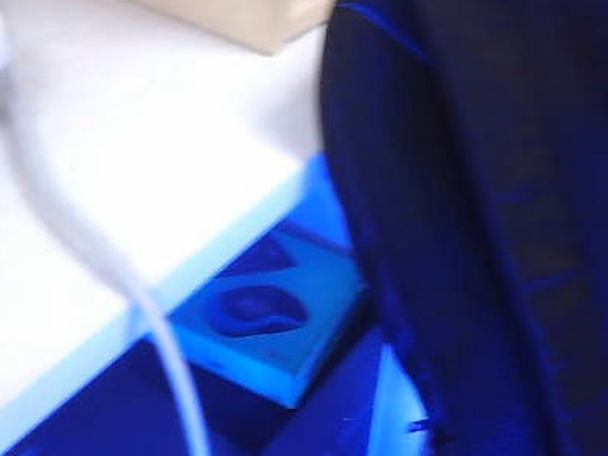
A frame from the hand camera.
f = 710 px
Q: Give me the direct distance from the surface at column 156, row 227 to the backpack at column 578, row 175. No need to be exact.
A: around 24 centimetres
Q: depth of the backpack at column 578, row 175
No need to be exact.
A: around 40 centimetres
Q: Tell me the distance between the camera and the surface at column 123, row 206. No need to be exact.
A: around 35 centimetres
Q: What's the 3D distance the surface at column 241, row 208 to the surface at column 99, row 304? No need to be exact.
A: around 9 centimetres
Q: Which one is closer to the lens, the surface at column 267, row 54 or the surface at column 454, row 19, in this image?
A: the surface at column 454, row 19
